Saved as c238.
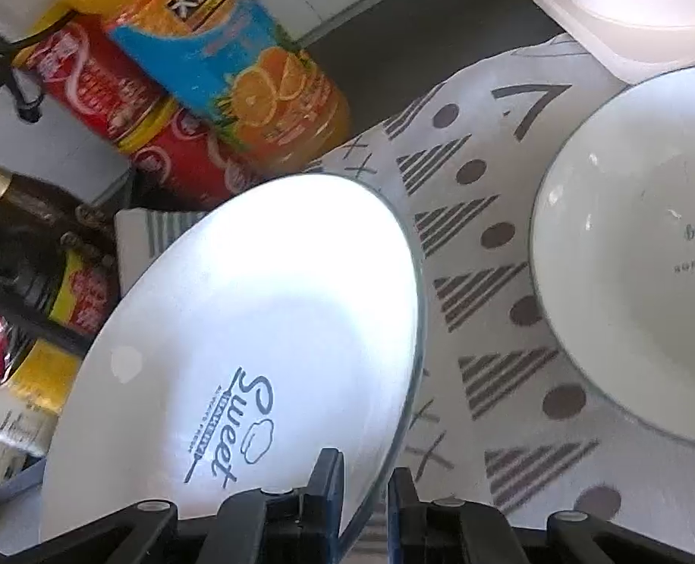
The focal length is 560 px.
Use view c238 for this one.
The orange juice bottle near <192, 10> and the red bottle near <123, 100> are 9.1 cm apart.
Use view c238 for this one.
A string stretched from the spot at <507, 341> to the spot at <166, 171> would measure 25.9 cm.
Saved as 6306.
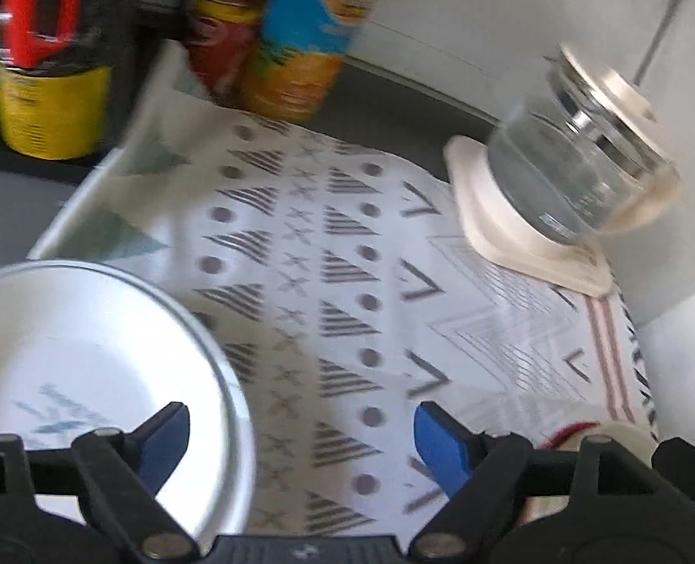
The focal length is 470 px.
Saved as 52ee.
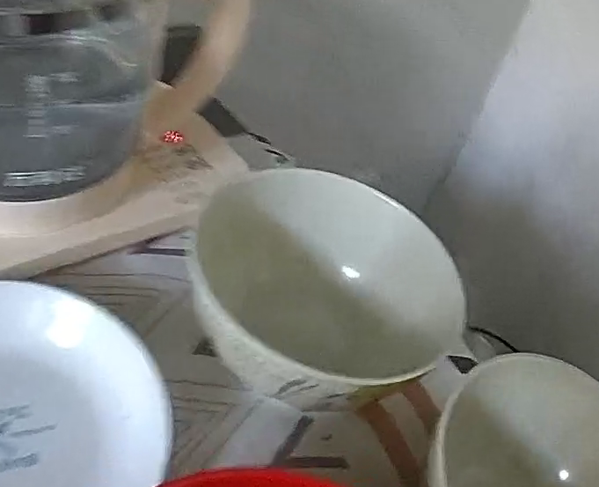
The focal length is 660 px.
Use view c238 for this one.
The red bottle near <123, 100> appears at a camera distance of 33.8 cm.
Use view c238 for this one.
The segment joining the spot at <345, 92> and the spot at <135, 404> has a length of 26.0 cm.
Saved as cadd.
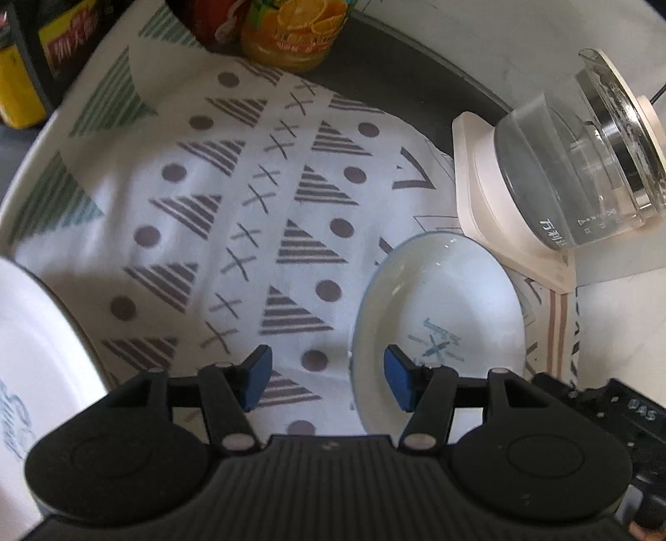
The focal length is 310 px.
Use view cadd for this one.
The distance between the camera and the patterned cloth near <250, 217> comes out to 19.1 cm.
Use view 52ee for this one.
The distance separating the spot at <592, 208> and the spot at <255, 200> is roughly 68.9 cm.
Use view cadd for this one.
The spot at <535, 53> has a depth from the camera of 20.1 cm.
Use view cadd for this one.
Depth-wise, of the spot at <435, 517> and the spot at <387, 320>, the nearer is the spot at <435, 517>.
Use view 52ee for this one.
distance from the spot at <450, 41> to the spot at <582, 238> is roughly 34.5 cm
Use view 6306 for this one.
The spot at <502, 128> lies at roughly 42.8 cm from the camera.
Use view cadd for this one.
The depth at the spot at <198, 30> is 18.3 cm.
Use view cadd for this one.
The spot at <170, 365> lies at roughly 15.6 cm from the camera.
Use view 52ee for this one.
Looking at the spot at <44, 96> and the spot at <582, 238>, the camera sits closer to the spot at <44, 96>.
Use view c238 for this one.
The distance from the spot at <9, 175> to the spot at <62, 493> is 24.0 cm.
